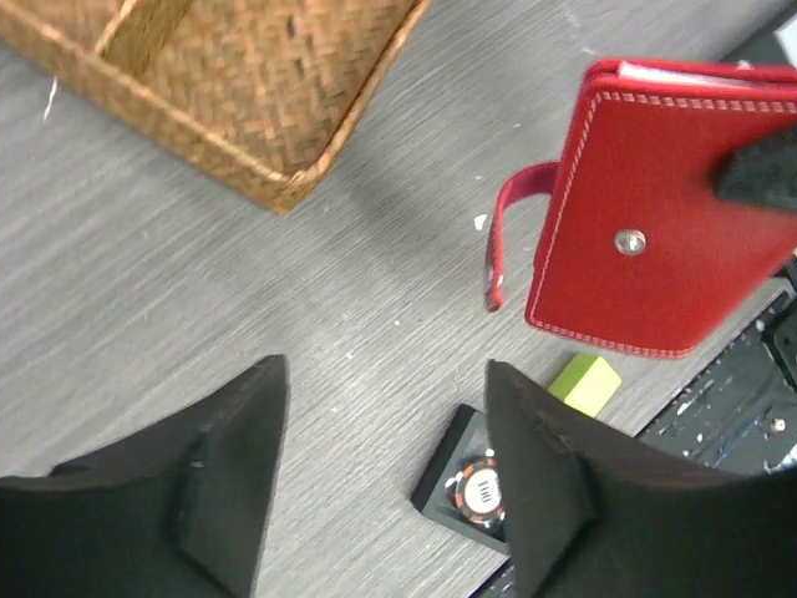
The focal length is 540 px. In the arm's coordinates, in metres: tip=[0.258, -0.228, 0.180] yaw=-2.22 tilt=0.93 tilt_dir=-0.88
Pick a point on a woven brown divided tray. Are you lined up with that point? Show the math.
Woven brown divided tray: at (240, 77)
Spot straight below the gripper: (300, 339)
Error right in the image ≈ -0.034 m
Error up in the image ≈ 0.142 m
Image right, in the arm's axes = (cos(yaw), sin(yaw)) = (cos(-2.22), sin(-2.22)) = (-0.605, -0.797)
Image up, in the arm's axes = (-sin(yaw), cos(yaw)) = (0.797, -0.605)
Move = error right * image right + error up * image up = -0.034 * (-0.605, -0.797) + 0.142 * (0.797, -0.605) = (0.134, -0.059) m
Target = tip + move = (0.258, -0.228) + (0.134, -0.059) = (0.392, -0.287) m
Length of the move = sqrt(0.134^2 + (-0.059)^2) = 0.146 m
Lined up (within 0.02 m)? 0.146 >= 0.02, so no
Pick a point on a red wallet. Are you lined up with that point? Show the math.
Red wallet: at (655, 254)
Spot straight below the gripper: (300, 339)
Error right in the image ≈ 0.083 m
Error up in the image ≈ 0.033 m
Image right, in the arm's axes = (cos(yaw), sin(yaw)) = (cos(-2.22), sin(-2.22)) = (-0.605, -0.797)
Image up, in the arm's axes = (-sin(yaw), cos(yaw)) = (0.797, -0.605)
Move = error right * image right + error up * image up = 0.083 * (-0.605, -0.797) + 0.033 * (0.797, -0.605) = (-0.024, -0.086) m
Target = tip + move = (0.258, -0.228) + (-0.024, -0.086) = (0.234, -0.314) m
Length of the move = sqrt((-0.024)^2 + (-0.086)^2) = 0.089 m
Lined up (within 0.02 m)? 0.089 >= 0.02, so no
